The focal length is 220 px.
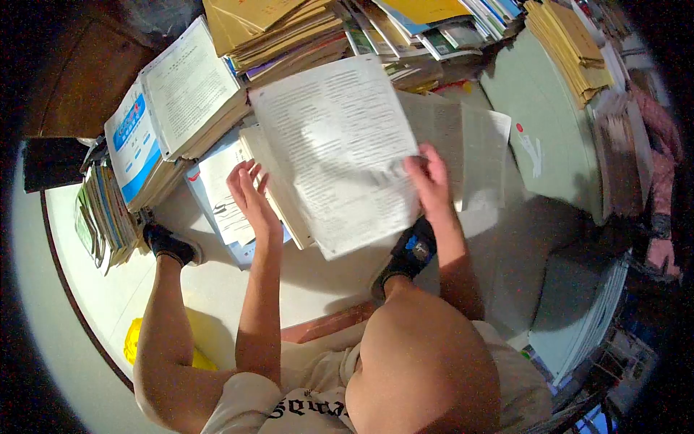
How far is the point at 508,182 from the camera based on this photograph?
58.0cm

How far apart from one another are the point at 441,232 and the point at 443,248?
1.34 inches

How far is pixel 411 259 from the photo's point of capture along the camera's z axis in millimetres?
518

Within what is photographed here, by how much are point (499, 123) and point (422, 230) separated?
0.425m

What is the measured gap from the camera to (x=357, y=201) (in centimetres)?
34.2

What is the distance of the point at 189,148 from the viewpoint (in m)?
0.366

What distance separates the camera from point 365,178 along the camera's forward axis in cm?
33.8

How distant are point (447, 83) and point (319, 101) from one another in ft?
1.400

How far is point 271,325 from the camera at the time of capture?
0.344 m

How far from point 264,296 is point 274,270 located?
1.95 inches

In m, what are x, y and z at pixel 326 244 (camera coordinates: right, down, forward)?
(-0.040, 0.046, 0.361)

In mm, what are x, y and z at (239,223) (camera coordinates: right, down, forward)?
(-263, 16, 474)

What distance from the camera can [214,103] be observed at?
0.308 meters

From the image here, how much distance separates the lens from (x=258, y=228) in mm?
344

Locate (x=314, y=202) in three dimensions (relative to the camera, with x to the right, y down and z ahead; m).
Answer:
(-0.057, -0.021, 0.338)

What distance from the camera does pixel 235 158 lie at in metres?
0.443
